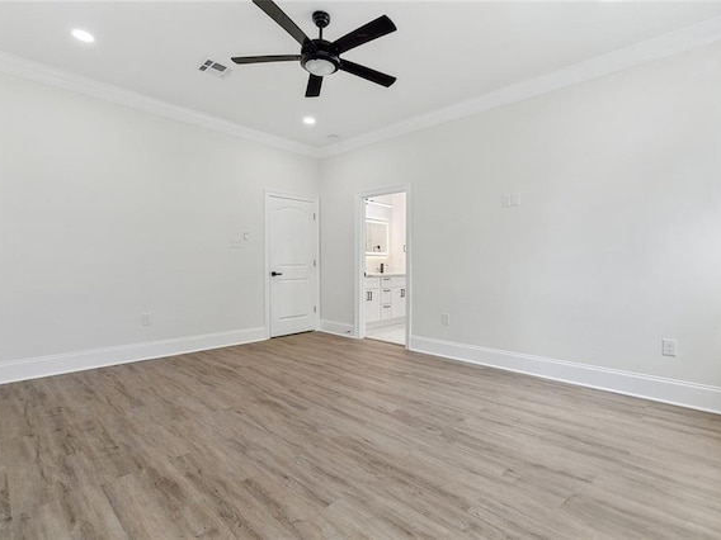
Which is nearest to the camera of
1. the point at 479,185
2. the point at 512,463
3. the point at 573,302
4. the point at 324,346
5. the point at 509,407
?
the point at 512,463

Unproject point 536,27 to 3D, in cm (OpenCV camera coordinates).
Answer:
(134, -185, 269)

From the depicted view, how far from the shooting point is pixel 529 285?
359cm

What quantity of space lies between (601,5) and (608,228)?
5.58ft

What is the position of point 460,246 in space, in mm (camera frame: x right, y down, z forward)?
(1164, -273, 4131)

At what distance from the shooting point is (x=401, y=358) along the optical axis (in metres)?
4.25

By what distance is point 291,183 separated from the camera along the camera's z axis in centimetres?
549

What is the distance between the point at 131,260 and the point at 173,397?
183cm

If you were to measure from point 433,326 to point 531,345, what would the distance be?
3.81ft

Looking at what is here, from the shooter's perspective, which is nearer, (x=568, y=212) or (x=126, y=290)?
(x=568, y=212)

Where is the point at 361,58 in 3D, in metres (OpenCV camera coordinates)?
(0.01, -1.87, 3.16)

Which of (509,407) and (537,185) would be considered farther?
(537,185)

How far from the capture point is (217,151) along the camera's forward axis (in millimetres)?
4687

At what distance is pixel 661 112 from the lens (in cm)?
285

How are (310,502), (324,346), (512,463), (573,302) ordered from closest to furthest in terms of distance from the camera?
(310,502) → (512,463) → (573,302) → (324,346)

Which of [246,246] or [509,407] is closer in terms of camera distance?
[509,407]

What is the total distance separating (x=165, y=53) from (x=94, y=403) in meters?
2.99

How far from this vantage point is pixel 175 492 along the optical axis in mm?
1787

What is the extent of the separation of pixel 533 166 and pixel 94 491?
412 cm

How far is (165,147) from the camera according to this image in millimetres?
4255

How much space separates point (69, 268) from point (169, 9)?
104 inches

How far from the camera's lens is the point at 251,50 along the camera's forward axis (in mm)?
3070

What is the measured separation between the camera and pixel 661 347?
9.40ft
